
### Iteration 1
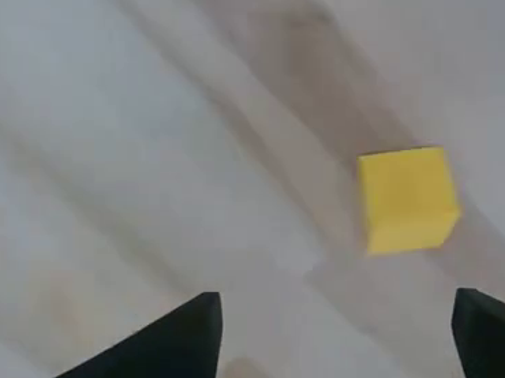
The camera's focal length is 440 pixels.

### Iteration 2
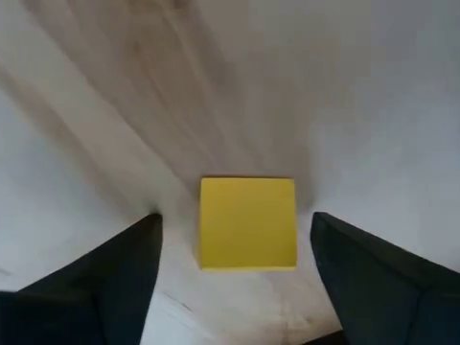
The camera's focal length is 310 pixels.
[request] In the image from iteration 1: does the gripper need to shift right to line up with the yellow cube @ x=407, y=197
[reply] yep
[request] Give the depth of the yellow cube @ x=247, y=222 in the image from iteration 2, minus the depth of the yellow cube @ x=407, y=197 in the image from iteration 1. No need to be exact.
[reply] -7cm
